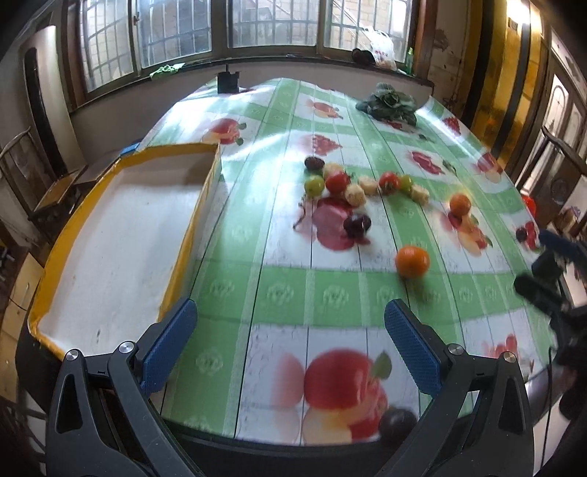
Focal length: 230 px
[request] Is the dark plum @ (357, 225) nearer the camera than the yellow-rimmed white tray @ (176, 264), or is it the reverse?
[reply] yellow-rimmed white tray
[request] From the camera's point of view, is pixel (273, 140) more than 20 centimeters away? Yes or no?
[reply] yes
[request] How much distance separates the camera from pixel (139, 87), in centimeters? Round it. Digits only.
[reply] 100
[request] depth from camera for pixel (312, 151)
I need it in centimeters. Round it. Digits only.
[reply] 36
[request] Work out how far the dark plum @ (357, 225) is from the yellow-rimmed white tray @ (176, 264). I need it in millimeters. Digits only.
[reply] 172
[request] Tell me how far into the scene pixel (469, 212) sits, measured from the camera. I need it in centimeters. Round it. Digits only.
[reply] 28
